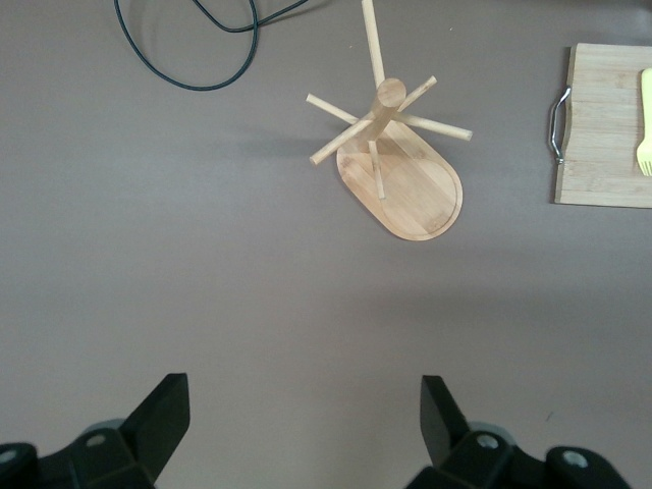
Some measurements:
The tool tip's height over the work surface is 476 mm.
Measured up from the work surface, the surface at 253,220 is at 0 mm.
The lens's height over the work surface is 634 mm.
